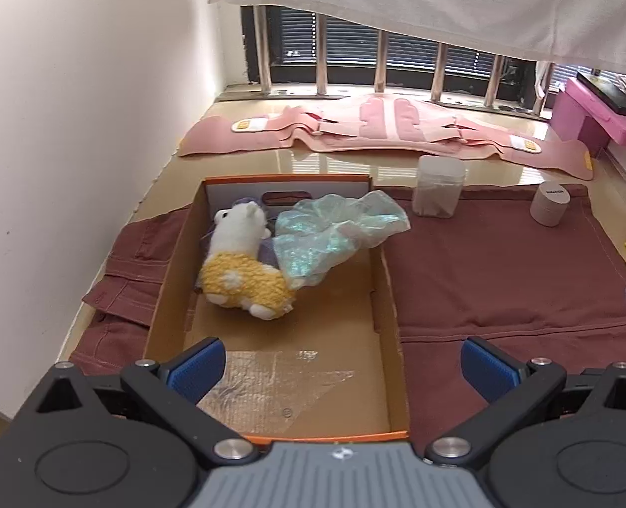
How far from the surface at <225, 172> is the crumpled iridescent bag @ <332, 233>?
Roughly 31.8 cm.
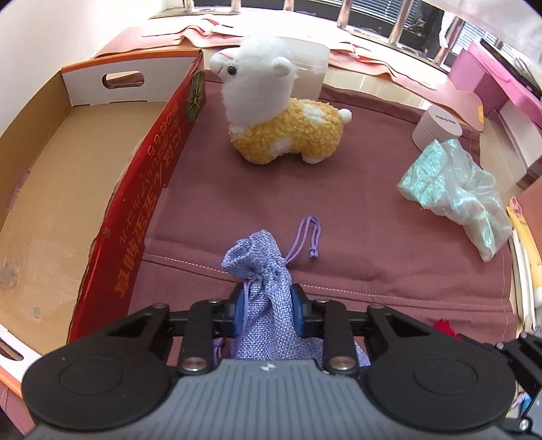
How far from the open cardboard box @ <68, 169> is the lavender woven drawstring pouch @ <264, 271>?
Roughly 25.1 cm.
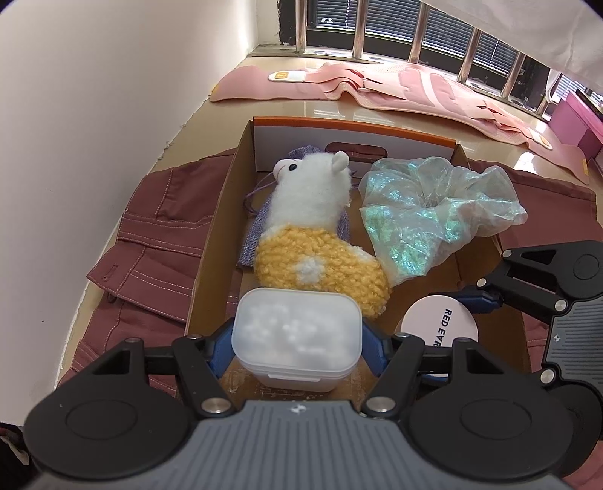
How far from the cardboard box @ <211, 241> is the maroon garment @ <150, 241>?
Roughly 11.4 cm.
